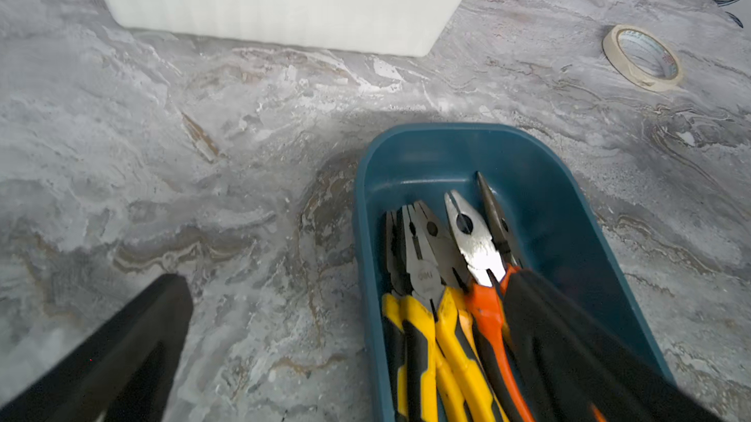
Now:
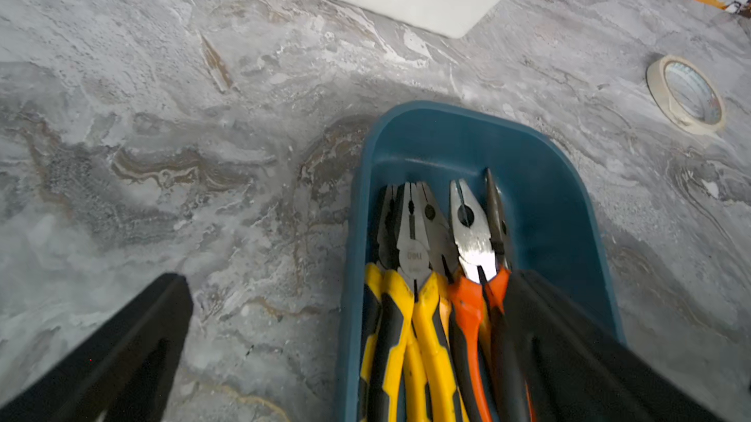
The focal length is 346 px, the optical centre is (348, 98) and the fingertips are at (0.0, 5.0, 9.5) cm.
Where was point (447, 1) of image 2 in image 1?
[406, 26]
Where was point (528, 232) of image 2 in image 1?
[529, 224]
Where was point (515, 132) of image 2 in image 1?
[494, 132]
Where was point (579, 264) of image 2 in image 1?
[580, 242]
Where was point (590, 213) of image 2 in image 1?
[578, 192]
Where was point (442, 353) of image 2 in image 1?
[472, 366]
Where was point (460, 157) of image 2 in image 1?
[450, 167]
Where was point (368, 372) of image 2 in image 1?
[405, 406]
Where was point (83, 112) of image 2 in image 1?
[76, 215]
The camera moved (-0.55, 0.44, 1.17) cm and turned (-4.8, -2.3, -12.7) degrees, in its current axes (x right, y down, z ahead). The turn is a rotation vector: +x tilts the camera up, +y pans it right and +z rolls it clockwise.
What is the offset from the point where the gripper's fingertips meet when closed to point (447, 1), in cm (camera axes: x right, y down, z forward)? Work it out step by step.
Match in image 1: (406, 26)
Lens distortion: small, but non-square pixels can throw off triangulation
Depth by eye: about 30.5 cm
Right of the camera: about 8.7 cm
Down from the camera: about -8.0 cm
Offset = (right, down, depth) - fingertips = (8.7, -8.0, 30.5) - (0.0, 5.0, 9.5) = (8.7, -13.0, 21.0) cm
Between the fingers? no
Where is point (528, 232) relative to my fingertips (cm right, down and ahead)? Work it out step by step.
Match in image 1: (529, 224)
Lens distortion: small, but non-square pixels can throw off triangulation
Depth by eye: about 26.3 cm
Right of the camera: about 13.8 cm
Down from the camera: about 9.6 cm
Offset = (right, down, depth) - fingertips = (13.8, 9.6, 26.3) - (0.0, 5.0, 9.5) = (13.8, 4.6, 16.8) cm
Between the fingers? no
